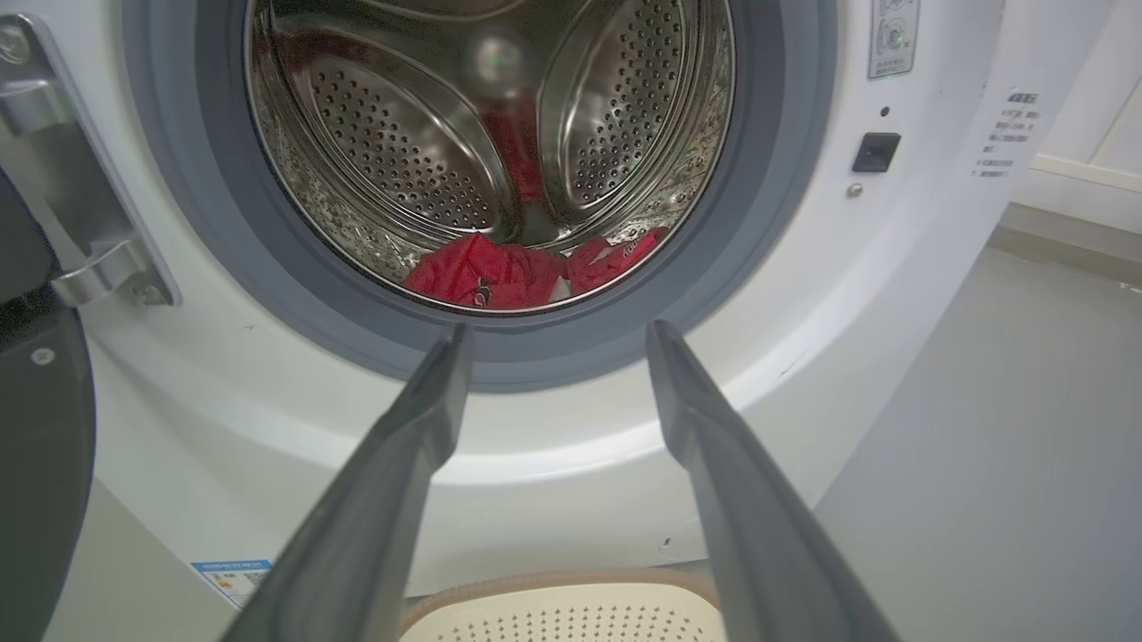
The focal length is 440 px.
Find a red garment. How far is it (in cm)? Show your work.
Pixel: (477, 273)
Opposite edges: (423, 257), (551, 291)
Apparent span = sqrt((551 - 423)^2 + (291 - 257)^2) = 132 px
Actual span: about 15.1 cm
Distance from the camera = focal length * actual span / apparent span = 440 * 15.1 / 132 = 50.3 cm
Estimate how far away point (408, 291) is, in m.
0.367
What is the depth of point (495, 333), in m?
0.352
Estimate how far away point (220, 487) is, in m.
0.316
